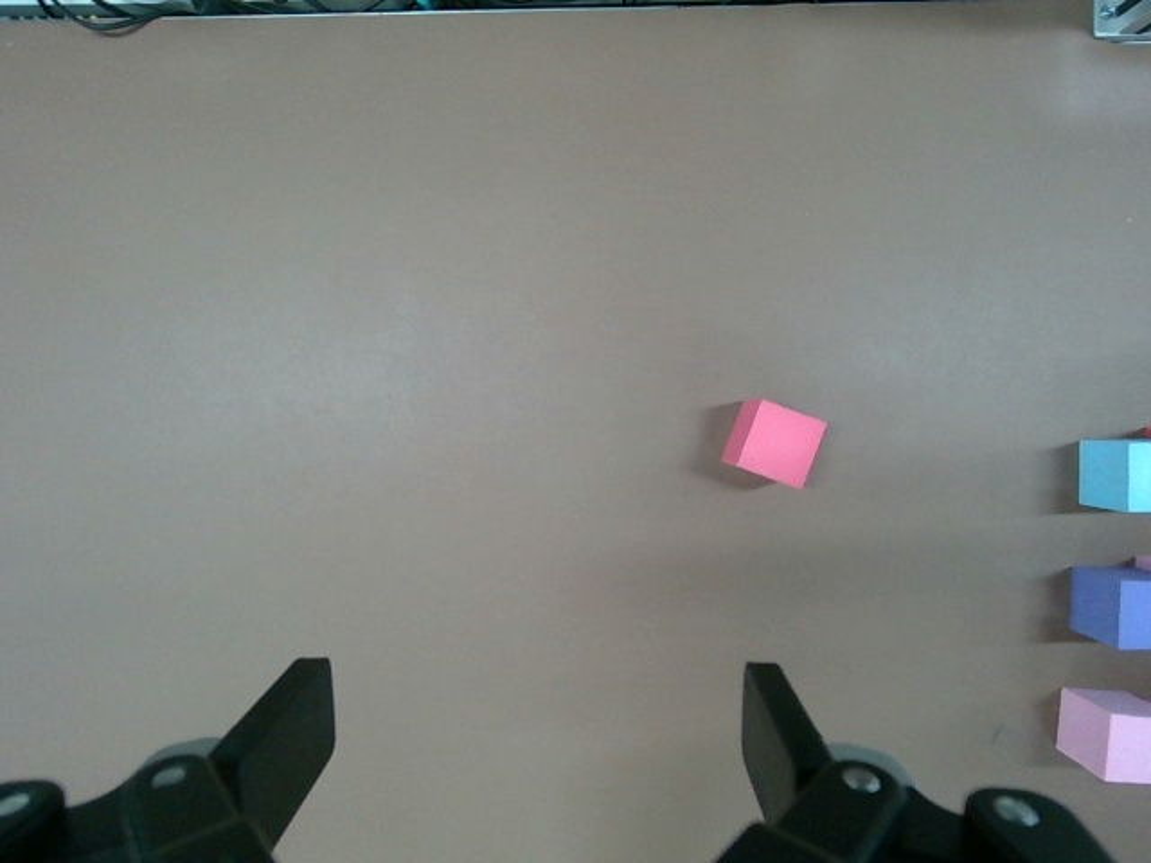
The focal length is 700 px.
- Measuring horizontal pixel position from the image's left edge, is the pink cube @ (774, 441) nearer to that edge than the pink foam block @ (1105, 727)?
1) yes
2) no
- 1) yes
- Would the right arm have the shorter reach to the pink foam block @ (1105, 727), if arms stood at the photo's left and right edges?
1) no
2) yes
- 2) yes
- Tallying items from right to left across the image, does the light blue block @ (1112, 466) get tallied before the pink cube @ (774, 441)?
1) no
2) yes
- 2) yes
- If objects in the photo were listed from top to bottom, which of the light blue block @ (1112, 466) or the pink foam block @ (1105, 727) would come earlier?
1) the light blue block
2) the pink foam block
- 1) the light blue block
